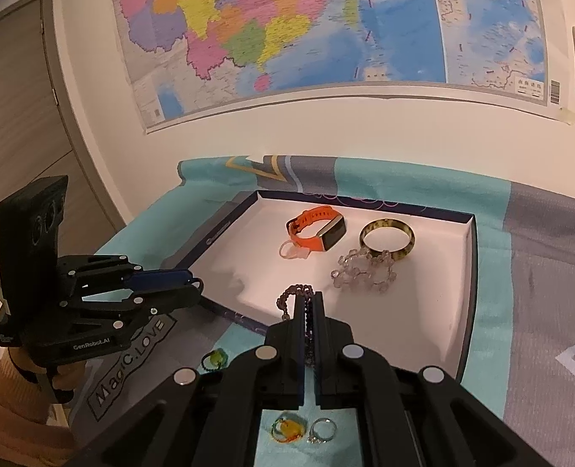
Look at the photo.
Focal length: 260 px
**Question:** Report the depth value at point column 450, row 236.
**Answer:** 9.7 in

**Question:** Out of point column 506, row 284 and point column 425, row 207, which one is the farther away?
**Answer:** Point column 425, row 207

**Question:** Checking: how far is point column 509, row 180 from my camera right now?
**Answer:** 9.2 in

